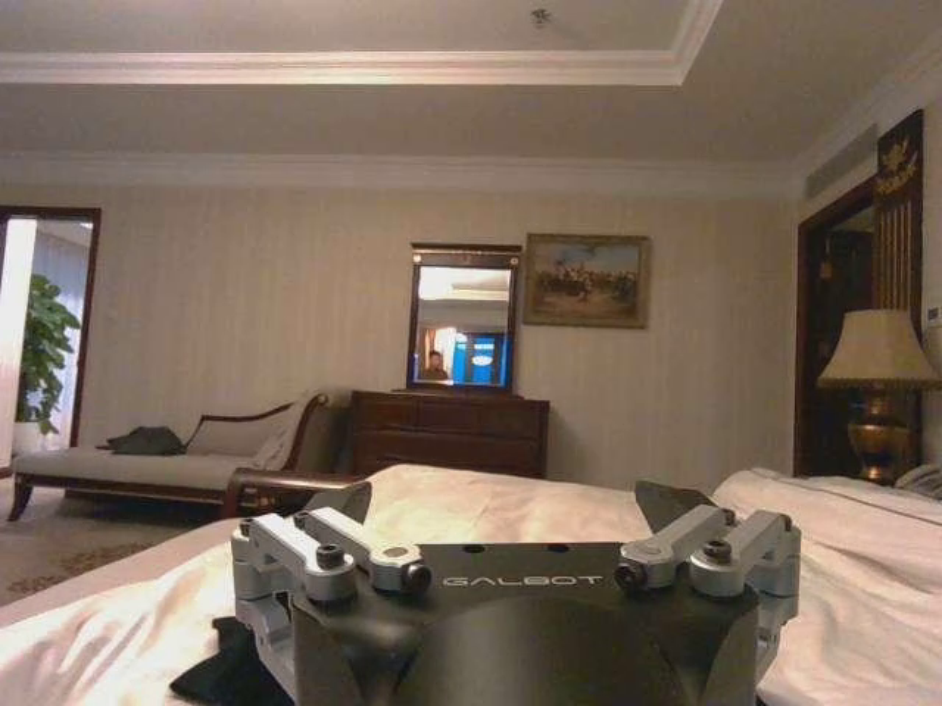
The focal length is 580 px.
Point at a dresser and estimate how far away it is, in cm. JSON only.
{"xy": [479, 433], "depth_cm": 314.5}
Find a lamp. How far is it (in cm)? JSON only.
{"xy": [877, 359], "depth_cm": 218.4}
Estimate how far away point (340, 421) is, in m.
3.27
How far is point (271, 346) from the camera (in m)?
3.74
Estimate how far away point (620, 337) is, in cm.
356.6
